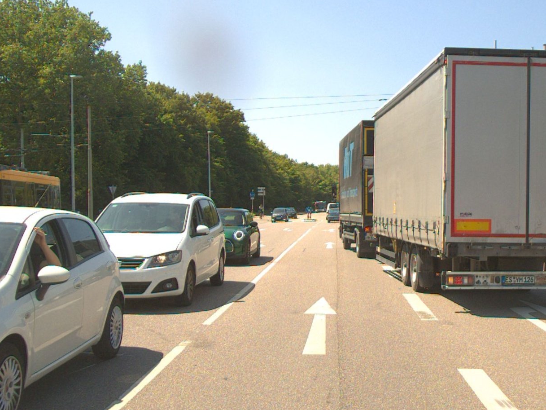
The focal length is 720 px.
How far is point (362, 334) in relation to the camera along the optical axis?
8.82 m

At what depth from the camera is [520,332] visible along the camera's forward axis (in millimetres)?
8945

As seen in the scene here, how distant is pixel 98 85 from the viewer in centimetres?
7365

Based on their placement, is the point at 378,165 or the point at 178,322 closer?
the point at 178,322

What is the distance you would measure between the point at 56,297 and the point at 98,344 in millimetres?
1472

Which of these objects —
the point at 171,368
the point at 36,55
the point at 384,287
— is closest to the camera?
the point at 171,368

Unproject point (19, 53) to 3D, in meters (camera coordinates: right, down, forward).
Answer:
(-24.31, -13.90, 72.38)

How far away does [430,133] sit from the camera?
37.5ft

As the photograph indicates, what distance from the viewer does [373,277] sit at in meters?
15.8

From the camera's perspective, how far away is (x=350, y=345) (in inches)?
322

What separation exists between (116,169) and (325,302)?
7156 centimetres

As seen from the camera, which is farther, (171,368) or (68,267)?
(171,368)

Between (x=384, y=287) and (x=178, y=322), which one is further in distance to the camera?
(x=384, y=287)

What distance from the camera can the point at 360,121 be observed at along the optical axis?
1922 centimetres

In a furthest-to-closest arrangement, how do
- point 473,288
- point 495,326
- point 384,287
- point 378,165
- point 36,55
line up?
point 36,55 > point 378,165 > point 384,287 > point 473,288 > point 495,326

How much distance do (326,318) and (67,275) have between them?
502cm

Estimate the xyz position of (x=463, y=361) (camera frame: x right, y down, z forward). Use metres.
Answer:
(1.94, 1.53, 7.25)

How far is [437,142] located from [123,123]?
72.6 m

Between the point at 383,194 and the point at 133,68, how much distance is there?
225 ft

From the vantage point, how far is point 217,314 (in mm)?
10567

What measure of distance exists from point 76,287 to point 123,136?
7390 cm

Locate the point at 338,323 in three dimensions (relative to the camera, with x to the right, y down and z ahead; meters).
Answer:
(0.87, 1.50, 9.58)

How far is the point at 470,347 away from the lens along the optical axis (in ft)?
26.5
